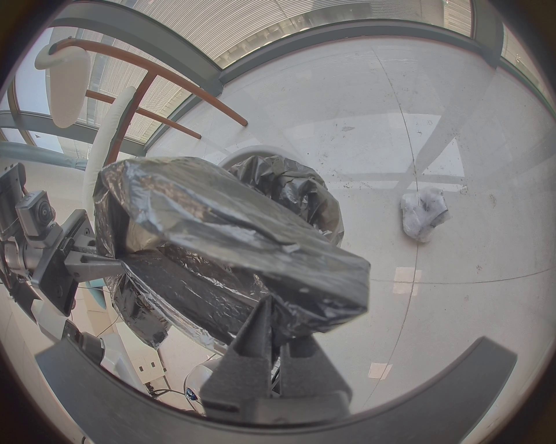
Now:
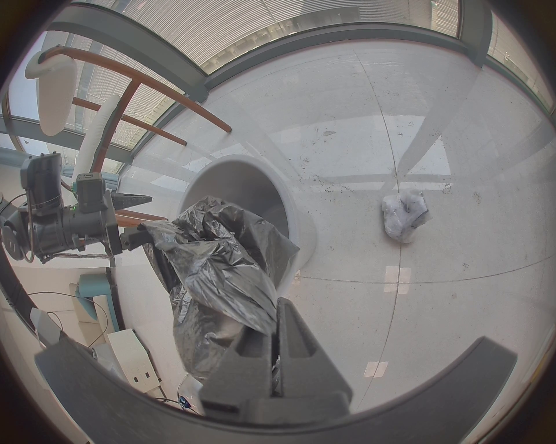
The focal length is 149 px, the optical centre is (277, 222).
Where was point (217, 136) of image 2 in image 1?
[233, 130]
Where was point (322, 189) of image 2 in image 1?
[340, 184]
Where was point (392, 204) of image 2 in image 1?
[412, 202]
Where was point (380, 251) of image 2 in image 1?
[397, 249]
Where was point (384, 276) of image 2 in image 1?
[400, 275]
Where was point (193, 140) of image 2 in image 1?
[207, 134]
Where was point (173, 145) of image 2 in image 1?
[188, 138]
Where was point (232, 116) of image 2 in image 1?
[248, 110]
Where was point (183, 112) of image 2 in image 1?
[198, 105]
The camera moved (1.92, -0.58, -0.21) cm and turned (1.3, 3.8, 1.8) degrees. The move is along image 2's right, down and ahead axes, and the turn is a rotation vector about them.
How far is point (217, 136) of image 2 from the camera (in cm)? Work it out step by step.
Match in image 1: (233, 130)
Lens distortion: too large to triangulate
Estimated depth ≈ 56.8 cm
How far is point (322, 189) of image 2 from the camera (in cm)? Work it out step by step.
Match in image 1: (340, 184)
Lens distortion: small
With the camera's turn undone = (340, 184) rotated by (-1.3, -3.8, -1.8) degrees = (327, 187)
Disparity in x = 327 − 322 = 5 px, too small to triangulate
Estimated depth ≈ 37.4 cm
